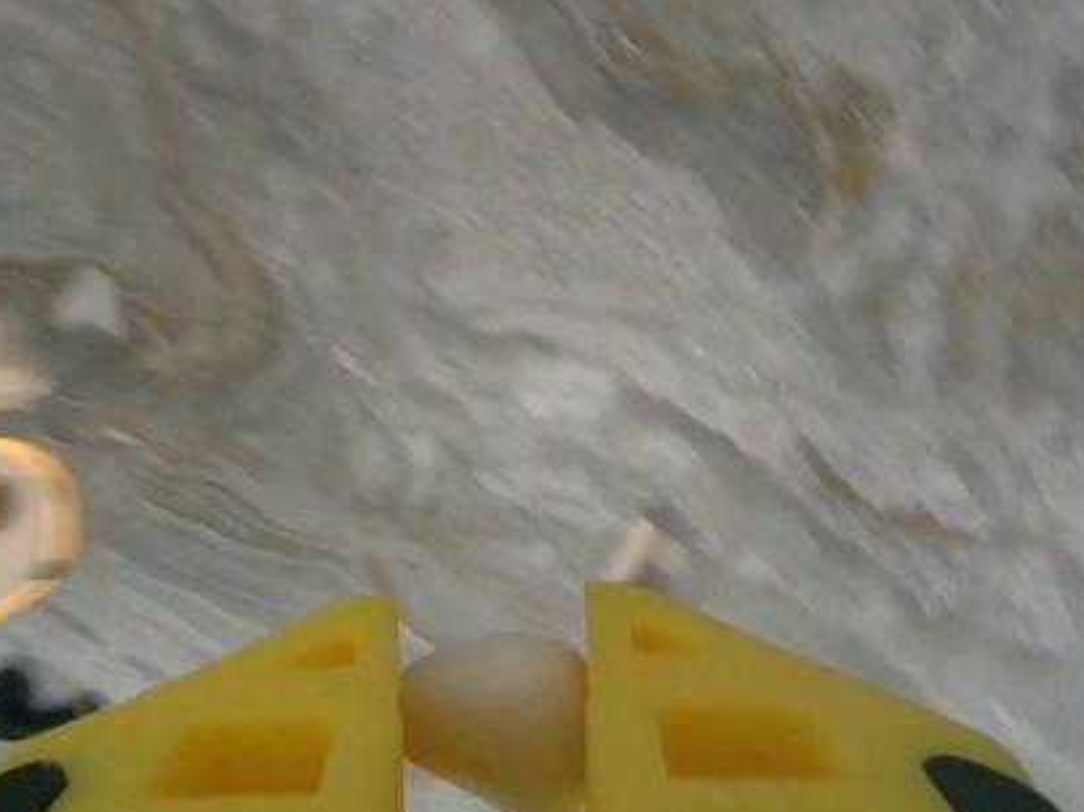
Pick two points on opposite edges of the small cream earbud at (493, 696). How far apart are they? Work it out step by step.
Actual size ≈ 1.3 cm
Endpoints: (491, 803), (495, 638)
Size in pixels = sqrt((495 - 491)^2 + (803 - 638)^2) = 165 px
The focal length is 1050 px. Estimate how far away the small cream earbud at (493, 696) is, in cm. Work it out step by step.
Distance = focal length * actual size / size in pixels = 1050 * 1.3 / 165 = 8.3 cm
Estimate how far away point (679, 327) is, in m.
0.24
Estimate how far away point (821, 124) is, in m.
0.24
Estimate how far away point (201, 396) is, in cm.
27.0
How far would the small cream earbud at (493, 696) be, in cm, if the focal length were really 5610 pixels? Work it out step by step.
Distance = focal length * actual size / size in pixels = 5610 * 1.3 / 165 = 44.2 cm
